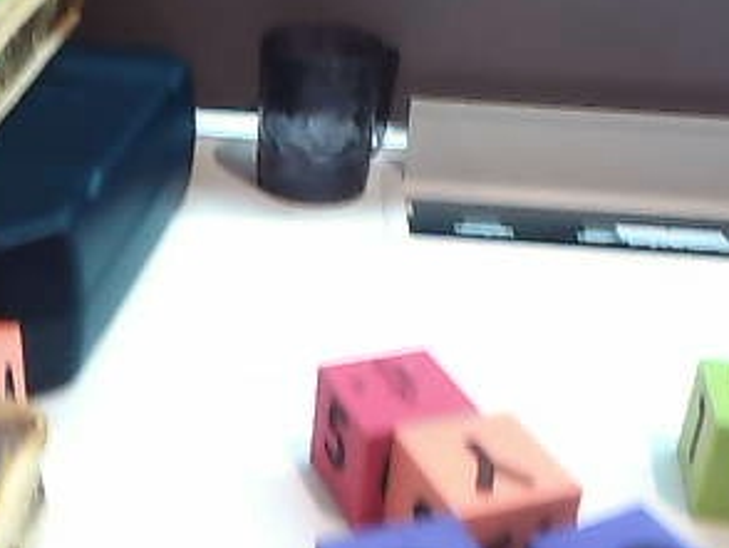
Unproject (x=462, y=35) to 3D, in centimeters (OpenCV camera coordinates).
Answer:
(6.4, -15.7, 74.5)

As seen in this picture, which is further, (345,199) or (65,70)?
(345,199)

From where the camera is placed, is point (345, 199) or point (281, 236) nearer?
point (281, 236)

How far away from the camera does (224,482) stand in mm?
468

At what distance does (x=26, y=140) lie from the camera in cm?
54.0

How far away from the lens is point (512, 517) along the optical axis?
400mm

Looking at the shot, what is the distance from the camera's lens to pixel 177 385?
52.4 cm

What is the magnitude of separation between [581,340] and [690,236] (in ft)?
0.521

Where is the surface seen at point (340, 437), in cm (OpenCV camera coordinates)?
(-1.0, 6.5, 45.0)

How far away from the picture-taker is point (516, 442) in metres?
0.429

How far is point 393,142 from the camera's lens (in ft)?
2.608

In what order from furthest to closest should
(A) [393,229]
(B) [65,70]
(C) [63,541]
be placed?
(A) [393,229] > (B) [65,70] > (C) [63,541]

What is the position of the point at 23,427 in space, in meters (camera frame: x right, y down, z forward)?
(-0.127, 0.058, 0.415)

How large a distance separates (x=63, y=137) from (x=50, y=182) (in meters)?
0.051

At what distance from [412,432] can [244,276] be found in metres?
0.219

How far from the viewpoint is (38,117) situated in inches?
22.31

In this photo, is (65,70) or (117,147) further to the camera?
(65,70)

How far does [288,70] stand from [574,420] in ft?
0.918

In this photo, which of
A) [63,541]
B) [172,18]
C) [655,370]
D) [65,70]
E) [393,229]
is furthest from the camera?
[172,18]

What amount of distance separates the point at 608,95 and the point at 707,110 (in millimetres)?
67

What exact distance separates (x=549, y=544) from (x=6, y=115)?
1.151 feet

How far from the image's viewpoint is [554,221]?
71.5cm

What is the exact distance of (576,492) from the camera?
1.337ft
